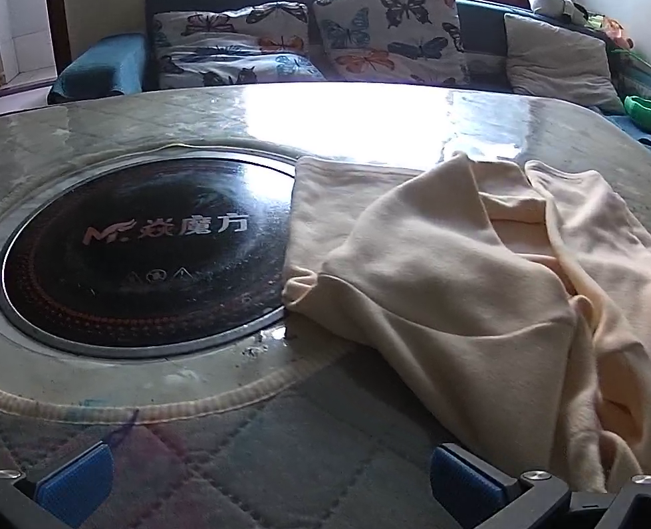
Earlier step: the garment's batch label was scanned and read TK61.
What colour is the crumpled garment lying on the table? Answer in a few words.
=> Pale peach or cream
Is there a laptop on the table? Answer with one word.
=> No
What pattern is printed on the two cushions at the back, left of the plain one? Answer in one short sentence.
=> They are printed with butterflies.
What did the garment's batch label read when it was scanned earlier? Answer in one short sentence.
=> The batch label read TK61.
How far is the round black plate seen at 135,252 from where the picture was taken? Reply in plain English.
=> Maybe 29.6 cm.
